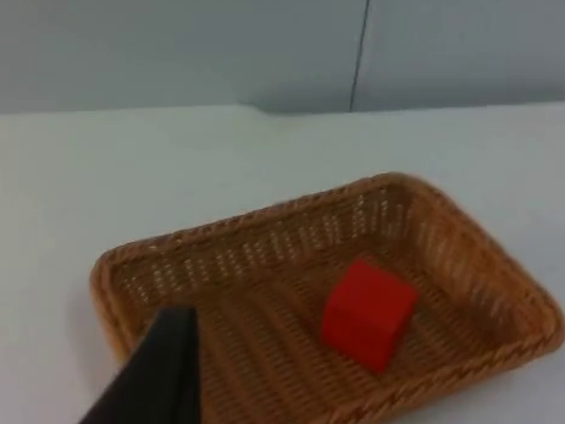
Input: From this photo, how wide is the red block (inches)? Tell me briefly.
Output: Close to 2.2 inches.
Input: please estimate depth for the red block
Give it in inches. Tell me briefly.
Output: Depth: 20.7 inches.
